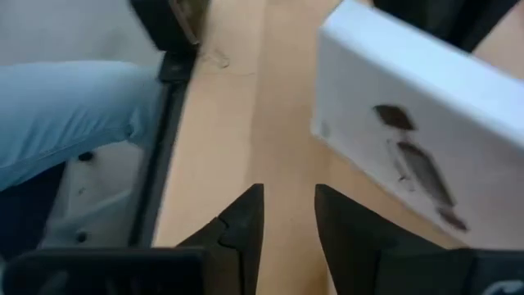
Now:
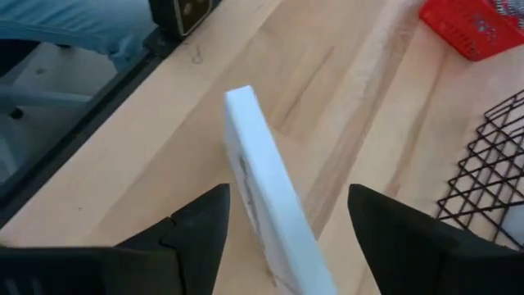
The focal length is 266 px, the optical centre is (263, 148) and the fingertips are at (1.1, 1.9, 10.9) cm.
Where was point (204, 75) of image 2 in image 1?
[242, 74]
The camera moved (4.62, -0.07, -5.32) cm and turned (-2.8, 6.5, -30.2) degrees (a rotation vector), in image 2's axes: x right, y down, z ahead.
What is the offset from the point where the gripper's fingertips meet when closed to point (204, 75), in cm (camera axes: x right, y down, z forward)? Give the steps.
Match in image 1: (242, 74)
Lens distortion: small
With the camera's turn undone = (242, 74) rotated by (2.8, -6.5, 30.2) degrees = (257, 51)
Disparity in x = 257 − 204 = 53 px
Pixels from centre = 257 − 263 = -6 px
Depth = (focal length × move right − pixels from centre × move ahead) ÷ disparity = (266 × 4.62 − (-6) × (-5.32)) ÷ 53 = (1228.92 − 31.92) ÷ 53 = 1197 ÷ 53 = 22.6 cm
Right of the camera = (x − centre x) × depth ÷ focal length = (204 − 263) × 22.6 ÷ 266 = -5.0 cm
Down from the camera = (y − centre y) × depth ÷ focal length = (75 − 148) × 22.6 ÷ 266 = -6.2 cm
Offset = (right, down, depth) − fingertips = (-5.0, -6.2, 22.6) − (1.1, 1.9, 10.9) = (-6.1, -8.1, 11.7) cm
Between the fingers? no
